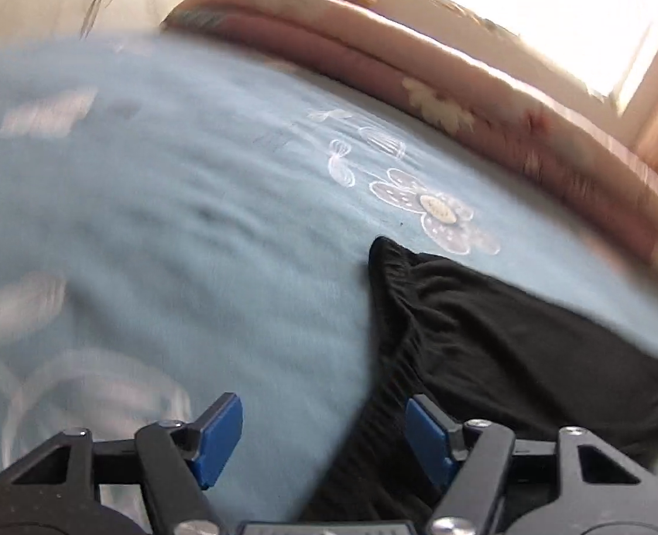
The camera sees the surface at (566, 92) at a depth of 199.3 cm.
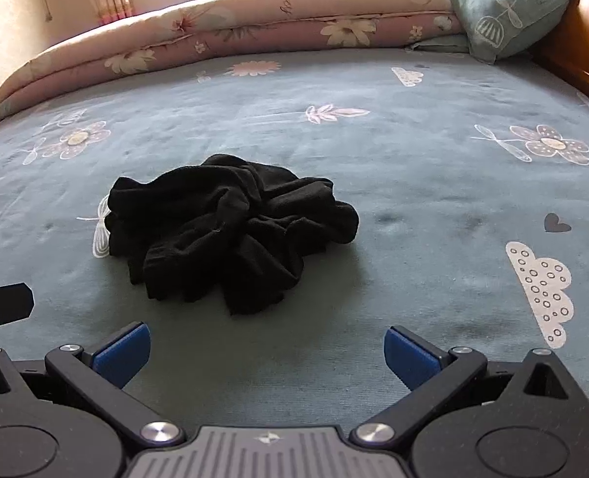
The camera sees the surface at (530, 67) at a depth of 80.0 cm.
